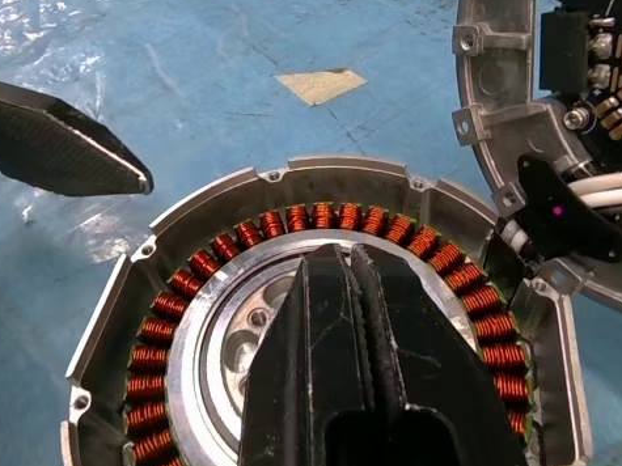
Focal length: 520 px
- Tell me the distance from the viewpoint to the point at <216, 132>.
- 0.187 m.
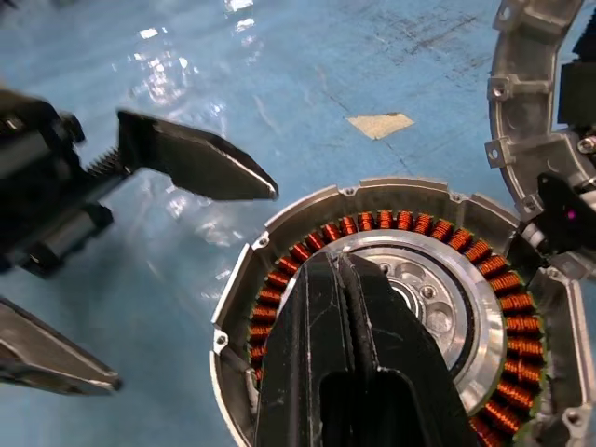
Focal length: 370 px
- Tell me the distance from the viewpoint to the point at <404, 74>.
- 0.218 m.
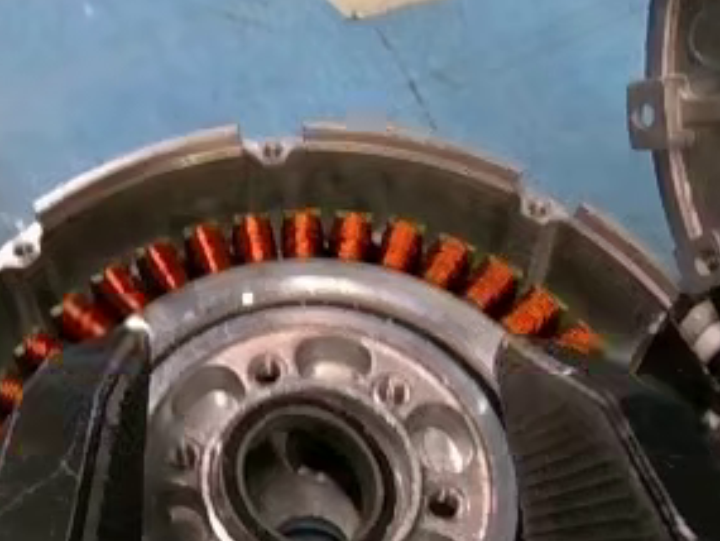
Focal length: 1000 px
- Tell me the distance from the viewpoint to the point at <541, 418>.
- 0.087 m.
